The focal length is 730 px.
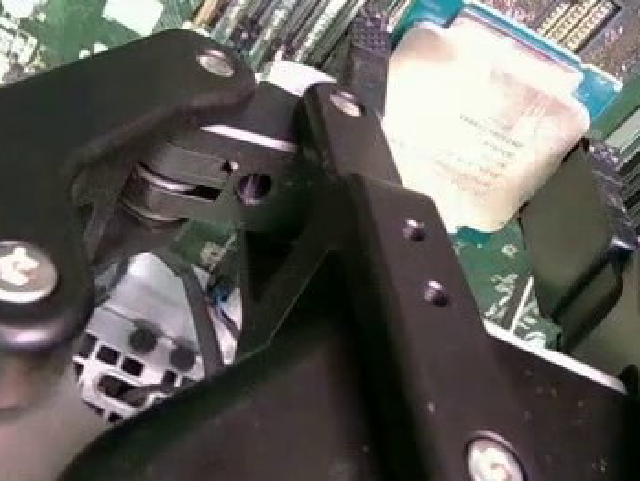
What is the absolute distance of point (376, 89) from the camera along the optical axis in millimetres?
122

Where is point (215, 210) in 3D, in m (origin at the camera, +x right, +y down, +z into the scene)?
(-0.015, -0.004, 0.106)

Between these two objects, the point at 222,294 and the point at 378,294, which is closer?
the point at 378,294

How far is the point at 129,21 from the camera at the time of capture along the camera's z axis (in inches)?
7.81

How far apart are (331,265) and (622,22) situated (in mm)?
128

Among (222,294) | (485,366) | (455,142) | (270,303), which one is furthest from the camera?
(222,294)

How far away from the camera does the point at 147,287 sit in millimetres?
285

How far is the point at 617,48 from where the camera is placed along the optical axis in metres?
0.179

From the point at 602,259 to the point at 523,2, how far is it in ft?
0.271

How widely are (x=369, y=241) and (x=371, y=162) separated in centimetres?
2.2

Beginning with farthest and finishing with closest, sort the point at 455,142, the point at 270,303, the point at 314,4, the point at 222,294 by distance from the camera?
the point at 222,294, the point at 314,4, the point at 455,142, the point at 270,303

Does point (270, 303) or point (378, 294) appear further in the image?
point (270, 303)

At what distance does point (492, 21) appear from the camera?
131 millimetres

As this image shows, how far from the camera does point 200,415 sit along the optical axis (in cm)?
6.4

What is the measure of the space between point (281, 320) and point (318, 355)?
2.2 centimetres

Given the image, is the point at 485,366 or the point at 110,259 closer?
the point at 485,366

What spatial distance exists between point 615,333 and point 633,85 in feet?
0.348

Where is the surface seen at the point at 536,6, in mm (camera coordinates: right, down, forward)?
(55, -59, 175)

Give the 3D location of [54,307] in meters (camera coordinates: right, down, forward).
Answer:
(-0.022, 0.005, 0.064)

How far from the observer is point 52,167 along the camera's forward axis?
76 mm

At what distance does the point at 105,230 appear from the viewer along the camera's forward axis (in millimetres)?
100

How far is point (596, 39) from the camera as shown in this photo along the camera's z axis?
17.9 cm

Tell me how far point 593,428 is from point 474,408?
23mm
